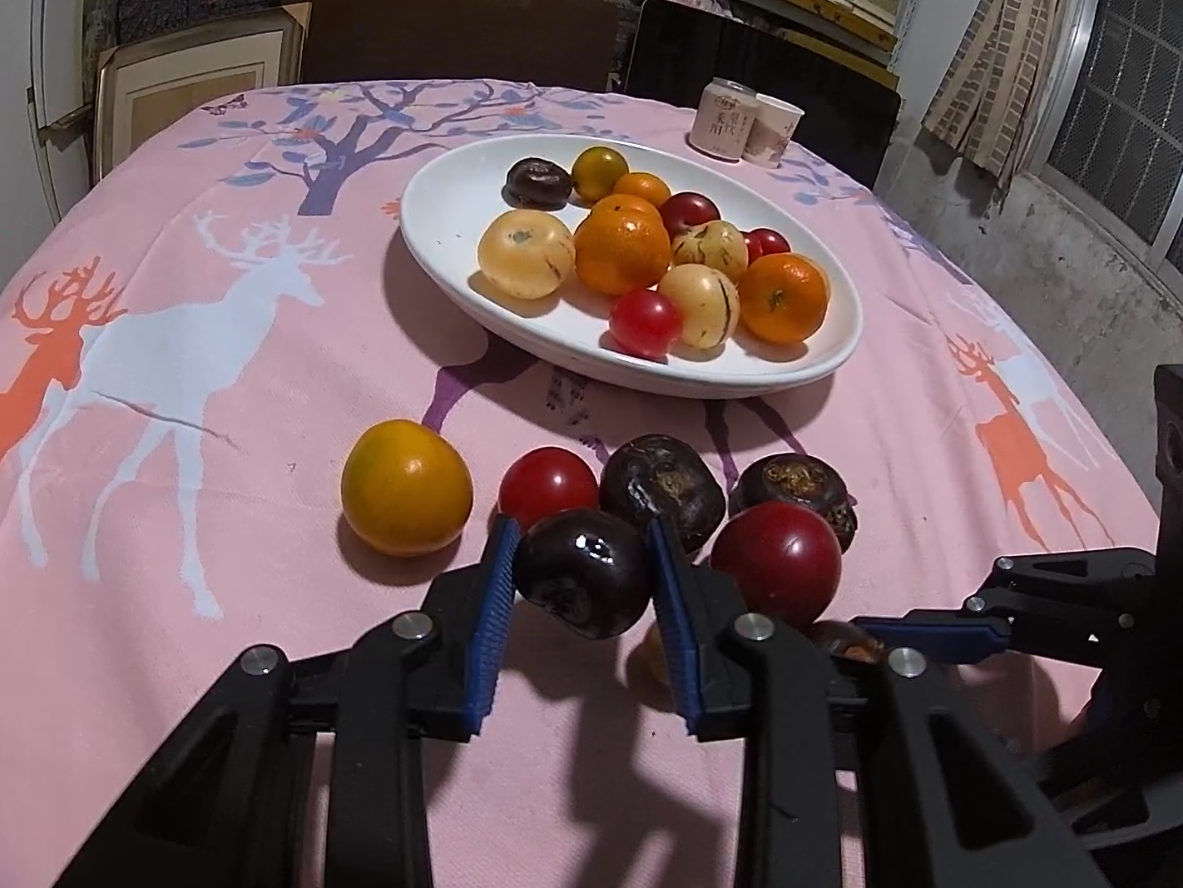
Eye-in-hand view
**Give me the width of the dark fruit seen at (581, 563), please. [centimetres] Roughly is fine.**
Approximately 3 centimetres.

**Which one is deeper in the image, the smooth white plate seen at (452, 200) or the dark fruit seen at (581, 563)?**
My answer is the smooth white plate.

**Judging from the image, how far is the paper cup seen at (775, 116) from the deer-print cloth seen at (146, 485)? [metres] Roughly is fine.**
About 0.64 metres, straight-line.

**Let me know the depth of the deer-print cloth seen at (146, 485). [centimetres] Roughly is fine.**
Close to 13 centimetres.

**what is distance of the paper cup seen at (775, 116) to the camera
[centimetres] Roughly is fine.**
That's 50 centimetres.

